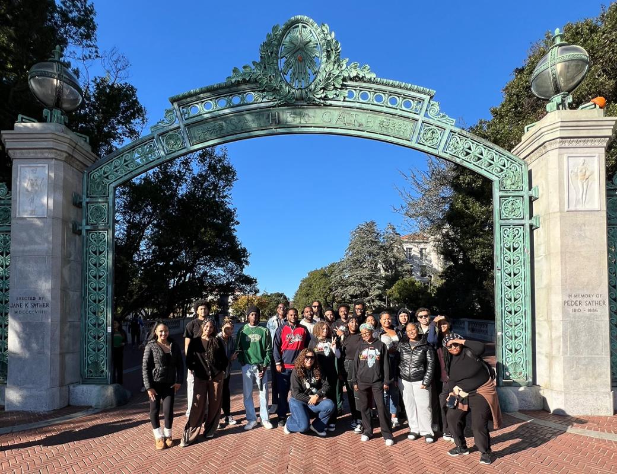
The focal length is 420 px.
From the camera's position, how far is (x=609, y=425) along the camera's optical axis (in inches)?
239

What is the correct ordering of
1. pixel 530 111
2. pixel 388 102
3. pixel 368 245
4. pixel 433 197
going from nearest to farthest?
pixel 388 102, pixel 530 111, pixel 433 197, pixel 368 245

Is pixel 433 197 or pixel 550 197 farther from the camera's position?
pixel 433 197

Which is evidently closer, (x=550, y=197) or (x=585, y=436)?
(x=585, y=436)

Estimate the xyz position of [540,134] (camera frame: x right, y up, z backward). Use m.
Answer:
(3.97, 1.76, -7.15)

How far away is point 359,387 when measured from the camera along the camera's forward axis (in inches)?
223

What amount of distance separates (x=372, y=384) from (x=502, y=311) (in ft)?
10.6

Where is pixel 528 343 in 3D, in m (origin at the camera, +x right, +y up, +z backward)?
(3.82, -1.86, -7.25)

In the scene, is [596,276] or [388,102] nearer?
[596,276]

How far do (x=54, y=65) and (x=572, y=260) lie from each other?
31.2 ft

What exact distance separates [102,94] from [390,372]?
1534cm

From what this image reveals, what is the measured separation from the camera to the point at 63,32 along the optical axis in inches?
556

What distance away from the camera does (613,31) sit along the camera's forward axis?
1278 centimetres

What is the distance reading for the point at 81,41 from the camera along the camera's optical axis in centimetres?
1469

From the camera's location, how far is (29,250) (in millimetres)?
7223

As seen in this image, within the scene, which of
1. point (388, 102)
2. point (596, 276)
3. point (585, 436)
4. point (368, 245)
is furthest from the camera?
point (368, 245)

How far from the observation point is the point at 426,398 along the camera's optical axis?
5.54m

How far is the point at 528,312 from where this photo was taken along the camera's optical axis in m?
7.30

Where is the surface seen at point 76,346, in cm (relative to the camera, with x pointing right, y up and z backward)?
(-421, -200, -759)

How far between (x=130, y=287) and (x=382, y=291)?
25.2 meters

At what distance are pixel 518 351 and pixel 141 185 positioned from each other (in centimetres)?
1610

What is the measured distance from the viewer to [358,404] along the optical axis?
571cm

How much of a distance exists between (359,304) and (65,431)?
199 inches
